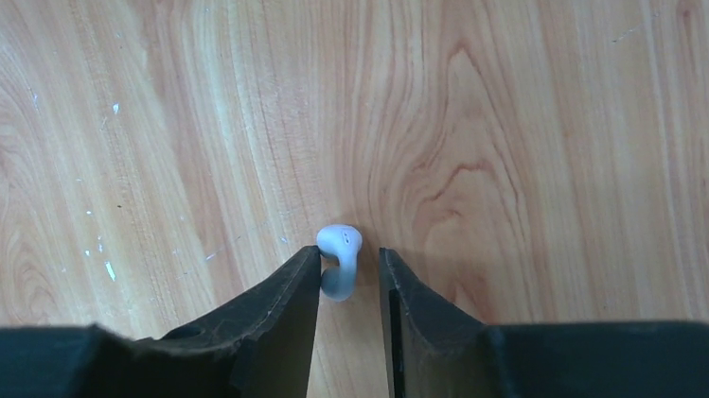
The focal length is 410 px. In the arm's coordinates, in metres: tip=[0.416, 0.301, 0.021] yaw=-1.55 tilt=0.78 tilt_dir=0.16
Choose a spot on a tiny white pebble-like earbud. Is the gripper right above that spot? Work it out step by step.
Tiny white pebble-like earbud: at (339, 239)
Spot straight below the gripper: (350, 258)
Offset right in the image: about -0.004 m
Offset up in the image: about 0.007 m
Image right, in the arm's axes = (cos(yaw), sin(yaw)) = (cos(-1.55), sin(-1.55)) = (0.021, -1.000)
Image up, in the arm's axes = (-sin(yaw), cos(yaw)) = (1.000, 0.021)
Move = offset right * image right + offset up * image up = -0.004 * (0.021, -1.000) + 0.007 * (1.000, 0.021) = (0.007, 0.004) m
New position = tip + move = (0.416, 0.301) + (0.007, 0.004) = (0.423, 0.305) m
Distance to move = sqrt(0.007^2 + 0.004^2) = 0.008 m
Lined up (within 0.02 m)? 0.008 < 0.02, so yes
